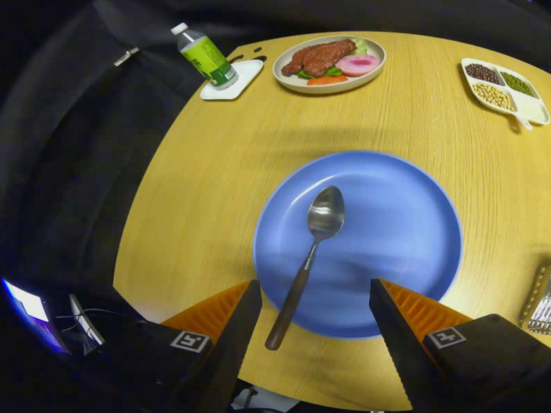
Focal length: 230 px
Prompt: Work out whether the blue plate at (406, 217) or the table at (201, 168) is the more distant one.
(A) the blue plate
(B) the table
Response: (B)

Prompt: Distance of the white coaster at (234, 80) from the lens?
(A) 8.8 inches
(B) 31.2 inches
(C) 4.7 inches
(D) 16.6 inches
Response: (D)

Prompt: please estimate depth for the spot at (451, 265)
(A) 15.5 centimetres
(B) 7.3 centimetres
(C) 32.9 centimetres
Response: (A)

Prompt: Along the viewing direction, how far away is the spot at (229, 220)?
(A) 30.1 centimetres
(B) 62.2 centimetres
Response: (A)

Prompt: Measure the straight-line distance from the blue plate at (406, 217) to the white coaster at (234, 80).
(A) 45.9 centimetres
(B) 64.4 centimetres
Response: (A)

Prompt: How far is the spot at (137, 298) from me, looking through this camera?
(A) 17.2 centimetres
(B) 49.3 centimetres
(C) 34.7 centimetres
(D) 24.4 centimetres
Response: (C)

